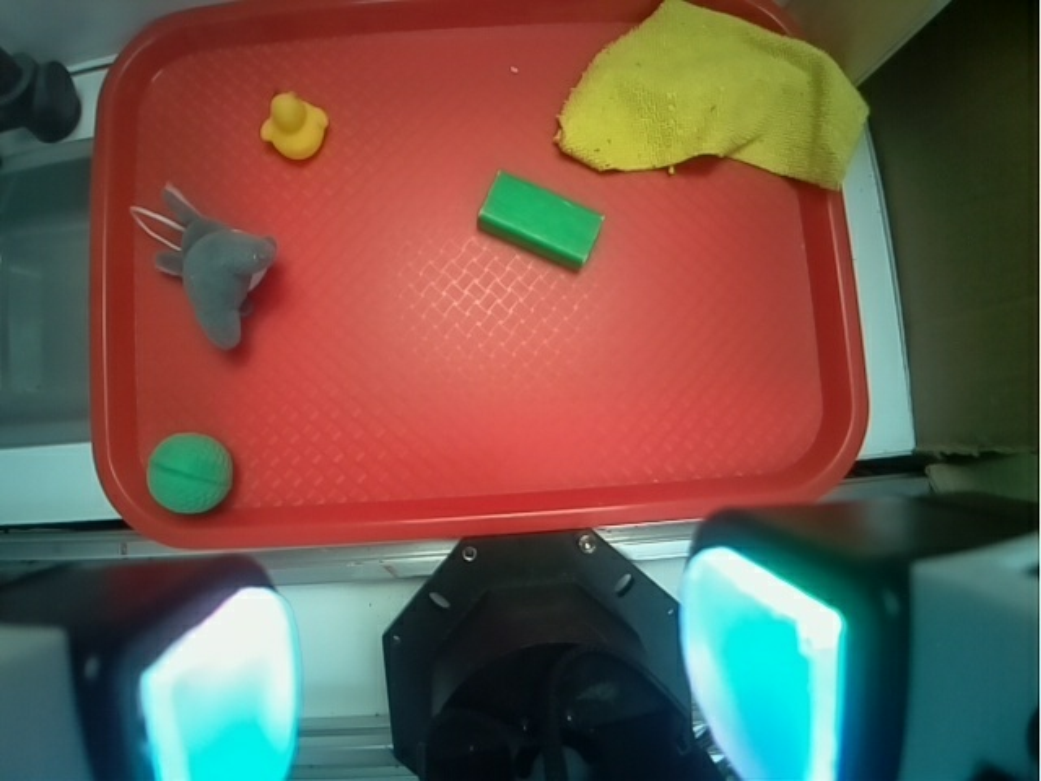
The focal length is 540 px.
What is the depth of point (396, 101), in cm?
29.3
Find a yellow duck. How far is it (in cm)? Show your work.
Pixel: (295, 129)
Endpoints: (270, 113), (321, 144)
Size in pixels = √((321 − 270)² + (144 − 113)²) = 60 px
Real size ≈ 2.9 cm
Depth = focal length × real size ÷ size in pixels = 540 × 2.9 ÷ 60 = 26.1 cm
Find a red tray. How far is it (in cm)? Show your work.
Pixel: (428, 381)
Endpoints: (92, 279), (850, 252)
Size in pixels = √((850 − 92)² + (279 − 252)²) = 758 px
Real size ≈ 40.9 cm
Depth = focal length × real size ÷ size in pixels = 540 × 40.9 ÷ 758 = 29.1 cm
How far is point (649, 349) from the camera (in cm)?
28.7
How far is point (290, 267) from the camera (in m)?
0.285
